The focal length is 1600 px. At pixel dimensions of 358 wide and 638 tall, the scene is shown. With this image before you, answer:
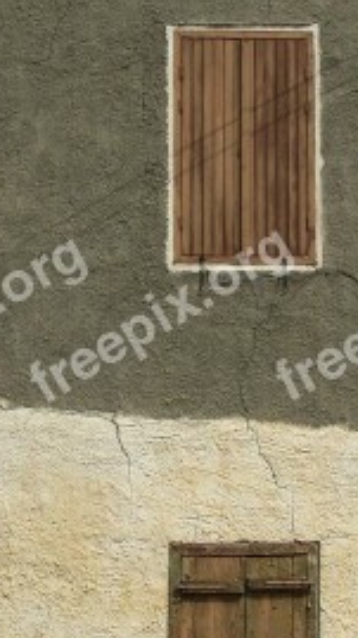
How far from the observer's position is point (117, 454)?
9.53 metres

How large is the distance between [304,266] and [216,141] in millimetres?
962

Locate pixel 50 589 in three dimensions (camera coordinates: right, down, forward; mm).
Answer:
(-755, 1591, 9370)

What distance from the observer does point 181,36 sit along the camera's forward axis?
32.8ft

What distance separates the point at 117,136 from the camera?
990 cm

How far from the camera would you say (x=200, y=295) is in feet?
32.0

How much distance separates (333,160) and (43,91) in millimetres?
1830

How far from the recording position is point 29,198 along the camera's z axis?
32.2 feet

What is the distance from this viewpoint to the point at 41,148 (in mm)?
9859

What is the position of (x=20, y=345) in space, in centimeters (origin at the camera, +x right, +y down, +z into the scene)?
(-96, 16, 967)

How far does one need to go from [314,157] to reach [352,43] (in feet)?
2.52

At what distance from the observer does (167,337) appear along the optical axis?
9.68 m

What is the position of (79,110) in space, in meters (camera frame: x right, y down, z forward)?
(-0.61, -1.28, 9.91)

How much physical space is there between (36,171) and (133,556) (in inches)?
95.0

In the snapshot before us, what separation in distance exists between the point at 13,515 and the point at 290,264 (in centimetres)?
227

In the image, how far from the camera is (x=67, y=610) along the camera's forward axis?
30.7 feet

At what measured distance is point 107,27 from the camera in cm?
1000

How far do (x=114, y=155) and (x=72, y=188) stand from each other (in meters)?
0.34
